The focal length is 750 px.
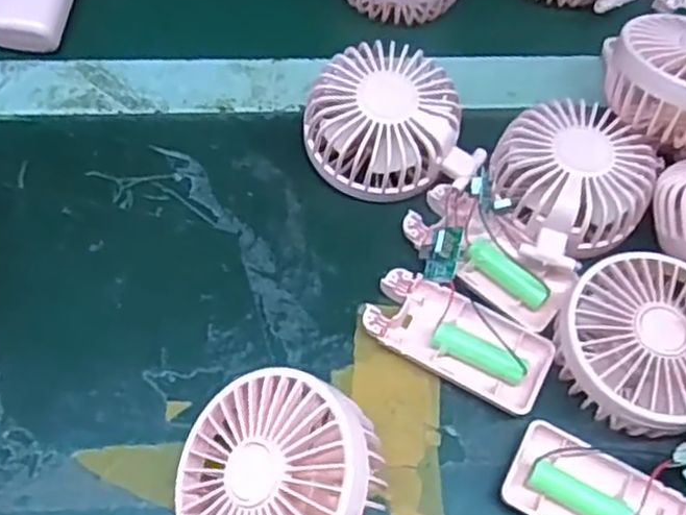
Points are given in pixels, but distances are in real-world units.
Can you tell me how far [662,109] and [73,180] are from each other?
323 mm

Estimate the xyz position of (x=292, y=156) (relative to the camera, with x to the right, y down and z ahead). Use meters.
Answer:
(-0.030, -0.059, 0.443)

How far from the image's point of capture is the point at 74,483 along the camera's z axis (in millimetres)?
345

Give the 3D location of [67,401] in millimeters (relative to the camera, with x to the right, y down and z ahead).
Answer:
(-135, 71, 364)

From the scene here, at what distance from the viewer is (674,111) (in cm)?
38.9

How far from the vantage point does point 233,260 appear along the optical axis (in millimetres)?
407

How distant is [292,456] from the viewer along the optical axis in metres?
0.290

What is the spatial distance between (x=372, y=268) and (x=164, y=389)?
127 mm

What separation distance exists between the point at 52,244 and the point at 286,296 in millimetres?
131

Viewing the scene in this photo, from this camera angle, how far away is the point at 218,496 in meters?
0.299

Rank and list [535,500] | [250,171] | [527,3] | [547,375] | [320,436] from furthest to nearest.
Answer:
1. [527,3]
2. [250,171]
3. [547,375]
4. [535,500]
5. [320,436]

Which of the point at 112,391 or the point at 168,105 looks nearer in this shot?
the point at 112,391

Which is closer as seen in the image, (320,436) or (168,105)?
(320,436)

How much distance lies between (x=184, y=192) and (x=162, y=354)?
100 millimetres

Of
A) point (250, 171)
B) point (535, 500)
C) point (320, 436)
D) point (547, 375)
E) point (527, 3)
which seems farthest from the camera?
point (527, 3)

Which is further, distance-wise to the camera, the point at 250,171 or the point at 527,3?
the point at 527,3

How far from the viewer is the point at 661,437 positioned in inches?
14.24

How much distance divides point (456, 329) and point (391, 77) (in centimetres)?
14.3

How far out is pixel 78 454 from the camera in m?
0.351

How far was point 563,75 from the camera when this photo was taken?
1.592ft

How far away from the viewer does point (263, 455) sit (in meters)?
0.295

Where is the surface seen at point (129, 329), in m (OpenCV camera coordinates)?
(-0.110, 0.037, 0.383)

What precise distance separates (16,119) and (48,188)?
0.052m
